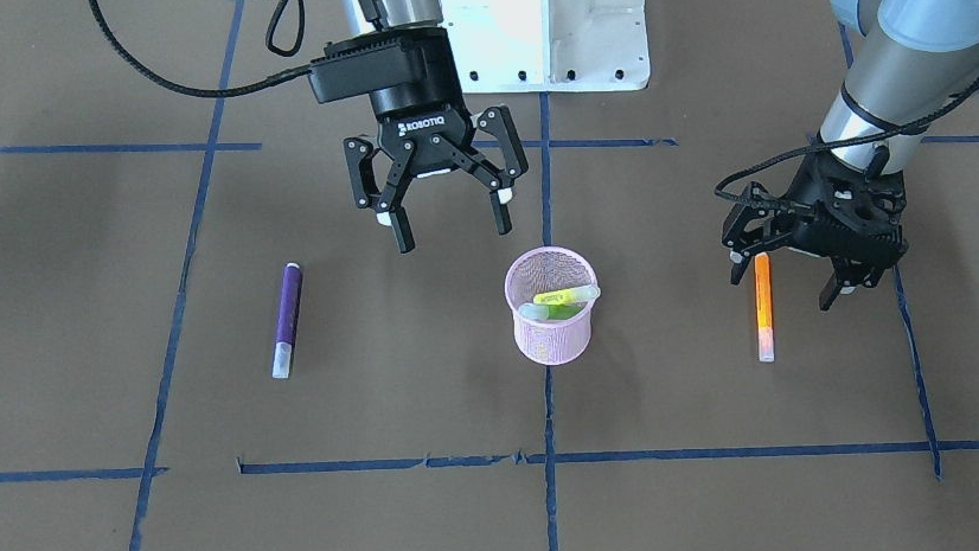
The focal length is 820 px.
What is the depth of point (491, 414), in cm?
85.1
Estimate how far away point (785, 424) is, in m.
0.86
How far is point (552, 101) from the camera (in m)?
1.02
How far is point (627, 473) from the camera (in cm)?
83.0
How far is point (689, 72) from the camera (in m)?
1.05
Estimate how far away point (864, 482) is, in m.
0.84
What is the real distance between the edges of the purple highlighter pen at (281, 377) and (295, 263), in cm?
13.2
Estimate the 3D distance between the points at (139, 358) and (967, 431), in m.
0.88
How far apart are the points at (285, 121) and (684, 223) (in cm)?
49.9
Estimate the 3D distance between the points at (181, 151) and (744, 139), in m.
0.68
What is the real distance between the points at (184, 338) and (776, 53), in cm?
79.6
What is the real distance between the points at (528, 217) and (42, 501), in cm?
56.9
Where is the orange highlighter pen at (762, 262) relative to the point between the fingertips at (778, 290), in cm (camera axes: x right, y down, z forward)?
1.0, -4.4, 13.2
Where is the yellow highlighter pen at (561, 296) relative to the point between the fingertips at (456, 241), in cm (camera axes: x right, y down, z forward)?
8.5, 4.0, 11.7
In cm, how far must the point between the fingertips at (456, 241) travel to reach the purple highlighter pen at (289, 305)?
26.8
